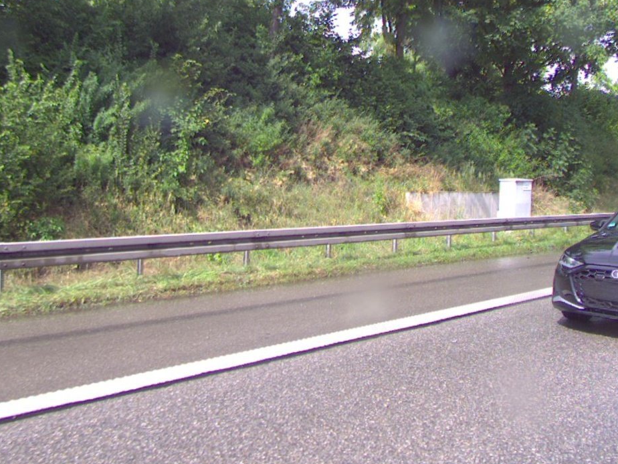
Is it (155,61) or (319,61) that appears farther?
(319,61)

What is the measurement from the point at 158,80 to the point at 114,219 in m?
4.71

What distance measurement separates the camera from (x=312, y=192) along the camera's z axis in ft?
55.4

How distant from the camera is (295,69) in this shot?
20901 mm

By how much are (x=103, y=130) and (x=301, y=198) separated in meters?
5.47

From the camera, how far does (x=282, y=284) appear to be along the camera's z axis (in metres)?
10.4

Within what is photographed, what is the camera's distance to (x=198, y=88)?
16873 mm

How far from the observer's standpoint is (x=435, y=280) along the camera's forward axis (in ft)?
35.0

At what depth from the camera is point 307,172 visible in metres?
17.6

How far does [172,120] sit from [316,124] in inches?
284

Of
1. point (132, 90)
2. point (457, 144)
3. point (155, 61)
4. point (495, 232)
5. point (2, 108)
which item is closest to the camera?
point (2, 108)

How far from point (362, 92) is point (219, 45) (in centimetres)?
544

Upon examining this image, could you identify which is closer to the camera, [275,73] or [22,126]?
[22,126]

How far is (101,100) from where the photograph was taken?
44.6 ft

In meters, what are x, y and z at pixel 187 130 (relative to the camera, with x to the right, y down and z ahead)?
(-2.53, -2.01, 13.50)

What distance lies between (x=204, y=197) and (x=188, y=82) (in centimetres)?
378

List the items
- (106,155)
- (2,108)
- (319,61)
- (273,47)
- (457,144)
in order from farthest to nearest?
(457,144) → (319,61) → (273,47) → (106,155) → (2,108)

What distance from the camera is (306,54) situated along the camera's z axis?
21697 mm

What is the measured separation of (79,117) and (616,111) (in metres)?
33.4

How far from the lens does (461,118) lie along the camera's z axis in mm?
24698

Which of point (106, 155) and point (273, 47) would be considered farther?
point (273, 47)

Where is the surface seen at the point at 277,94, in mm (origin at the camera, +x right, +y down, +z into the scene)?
(-914, -3803, 18973)

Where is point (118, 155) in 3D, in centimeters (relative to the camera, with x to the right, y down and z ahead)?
(-365, -140, 1234)
